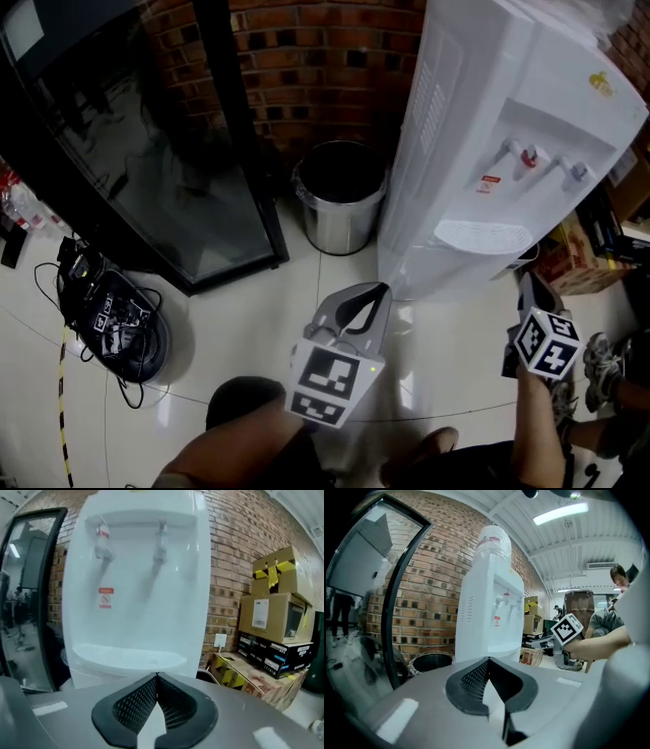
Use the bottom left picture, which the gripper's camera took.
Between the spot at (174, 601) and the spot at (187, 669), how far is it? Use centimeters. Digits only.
13.6
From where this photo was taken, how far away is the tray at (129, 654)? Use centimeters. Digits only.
18.8
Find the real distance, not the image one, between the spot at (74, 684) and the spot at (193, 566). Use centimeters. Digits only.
38.3
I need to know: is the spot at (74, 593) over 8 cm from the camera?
Yes
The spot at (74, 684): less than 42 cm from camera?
Yes
